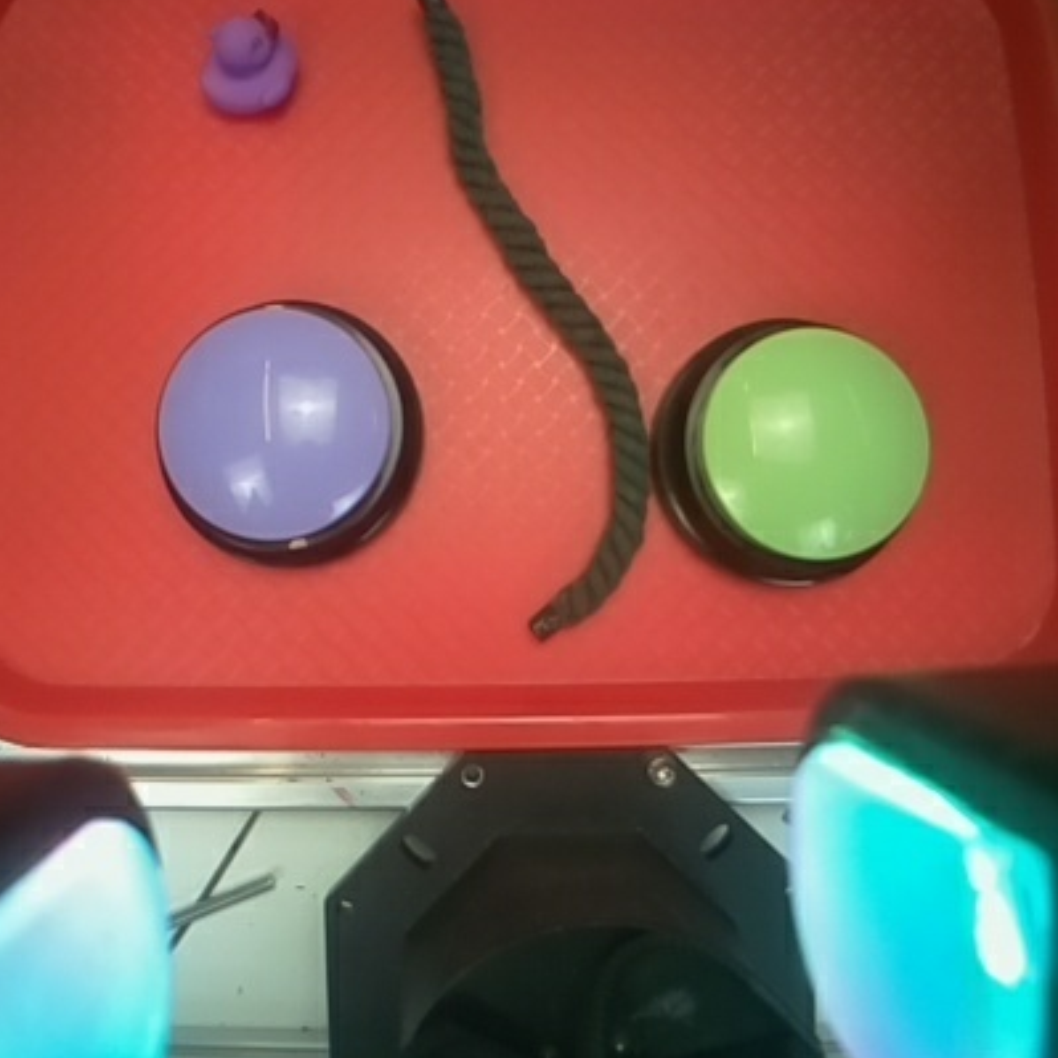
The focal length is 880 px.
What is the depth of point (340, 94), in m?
0.314
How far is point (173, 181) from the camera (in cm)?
31.3
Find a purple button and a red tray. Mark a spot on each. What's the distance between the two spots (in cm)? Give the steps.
Purple button: at (285, 428), depth ≈ 28.1 cm
Red tray: at (958, 117), depth ≈ 31.7 cm
Difference in the image plane ≈ 27.0 cm
Depth difference = 31.7 − 28.1 = 3.6 cm
Straight-line distance = √(difference in the image plane² + depth difference²) = √(27.0² + 3.6²) = 27.2 cm
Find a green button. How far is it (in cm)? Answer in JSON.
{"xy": [802, 444], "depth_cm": 28.0}
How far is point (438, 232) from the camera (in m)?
0.311
